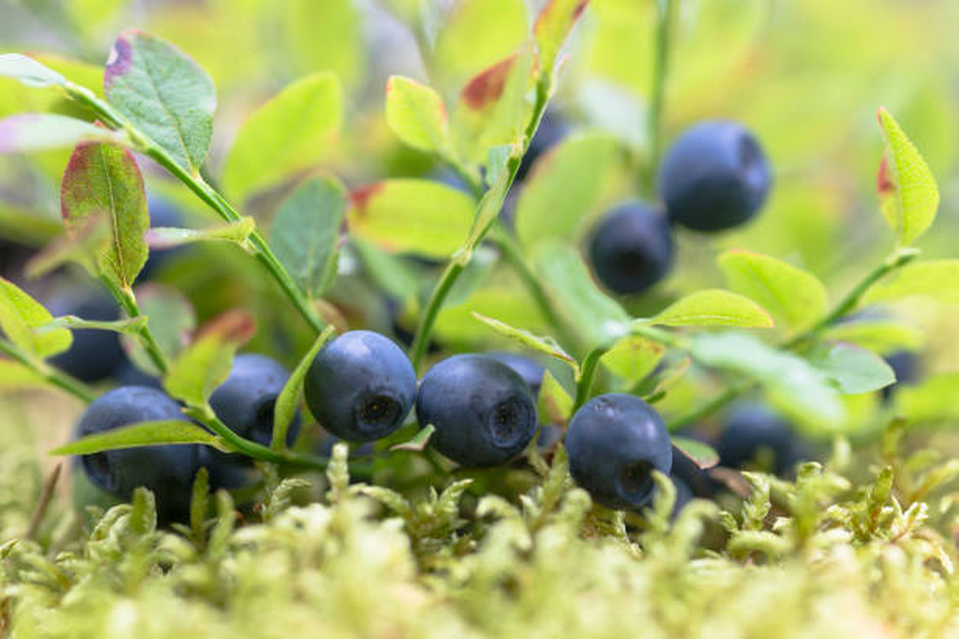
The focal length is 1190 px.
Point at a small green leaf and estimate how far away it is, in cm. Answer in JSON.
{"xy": [141, 437], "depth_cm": 7.6}
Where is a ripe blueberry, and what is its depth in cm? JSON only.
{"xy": [141, 459], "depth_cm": 8.3}
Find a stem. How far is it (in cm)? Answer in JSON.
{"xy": [204, 196], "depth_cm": 7.9}
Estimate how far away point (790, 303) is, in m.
0.09
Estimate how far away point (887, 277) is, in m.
0.09
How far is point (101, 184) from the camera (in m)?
0.08
